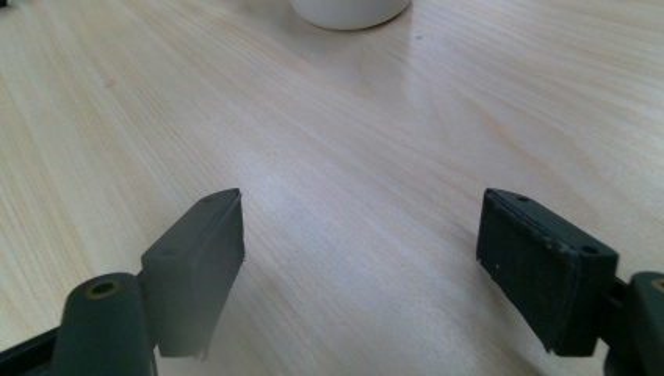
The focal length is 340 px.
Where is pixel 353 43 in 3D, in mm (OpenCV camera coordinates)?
(11, -74, 174)

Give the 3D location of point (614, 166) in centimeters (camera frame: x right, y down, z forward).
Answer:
(10.0, -0.7, 11.9)

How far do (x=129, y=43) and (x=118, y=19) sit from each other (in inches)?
1.32

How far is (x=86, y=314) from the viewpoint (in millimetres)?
55

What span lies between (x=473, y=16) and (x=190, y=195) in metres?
0.164

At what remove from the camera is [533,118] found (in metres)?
0.135

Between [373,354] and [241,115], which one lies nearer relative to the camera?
[373,354]

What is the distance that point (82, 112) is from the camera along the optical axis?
16.9 centimetres

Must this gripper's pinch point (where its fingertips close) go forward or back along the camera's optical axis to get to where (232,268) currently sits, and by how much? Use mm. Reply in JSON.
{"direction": "back", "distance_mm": 18}

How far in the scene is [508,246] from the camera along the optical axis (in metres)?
0.079

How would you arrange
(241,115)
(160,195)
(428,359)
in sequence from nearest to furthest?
(428,359)
(160,195)
(241,115)

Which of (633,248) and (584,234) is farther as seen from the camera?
(633,248)

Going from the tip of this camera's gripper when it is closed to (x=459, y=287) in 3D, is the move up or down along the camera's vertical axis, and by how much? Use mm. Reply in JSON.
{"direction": "down", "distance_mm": 24}

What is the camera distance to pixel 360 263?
0.361ft

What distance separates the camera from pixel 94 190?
0.140m

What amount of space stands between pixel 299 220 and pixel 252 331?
39mm

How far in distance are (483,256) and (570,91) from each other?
89 millimetres

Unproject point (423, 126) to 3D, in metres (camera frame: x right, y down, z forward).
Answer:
(0.038, -0.025, 0.139)

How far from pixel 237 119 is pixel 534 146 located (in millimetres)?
122

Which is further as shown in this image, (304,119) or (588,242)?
(304,119)

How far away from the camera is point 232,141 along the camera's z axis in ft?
0.477

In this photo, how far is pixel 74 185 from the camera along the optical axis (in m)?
0.142

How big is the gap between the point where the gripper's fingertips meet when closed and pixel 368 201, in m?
0.011

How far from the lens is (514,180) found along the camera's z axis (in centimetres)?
12.1

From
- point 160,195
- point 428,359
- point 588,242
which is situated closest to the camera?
point 588,242

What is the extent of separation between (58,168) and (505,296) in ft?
0.603

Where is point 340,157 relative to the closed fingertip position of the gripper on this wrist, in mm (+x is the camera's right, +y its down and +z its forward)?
(-5, -18, 22)
